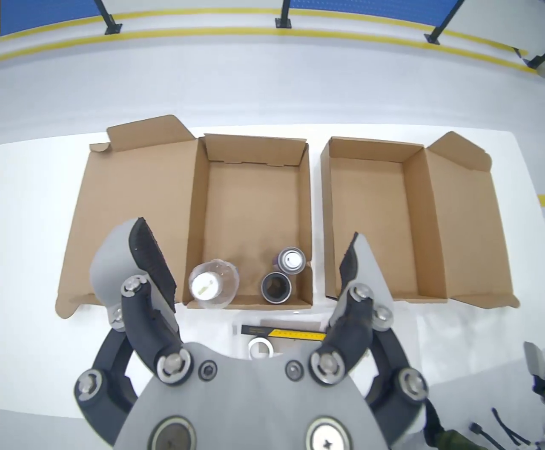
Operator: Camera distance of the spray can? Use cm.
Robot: 31.8 centimetres
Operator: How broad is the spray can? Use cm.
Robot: 4.6 centimetres
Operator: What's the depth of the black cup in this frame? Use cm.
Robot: 34.5 centimetres
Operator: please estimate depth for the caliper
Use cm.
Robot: 37.8 centimetres
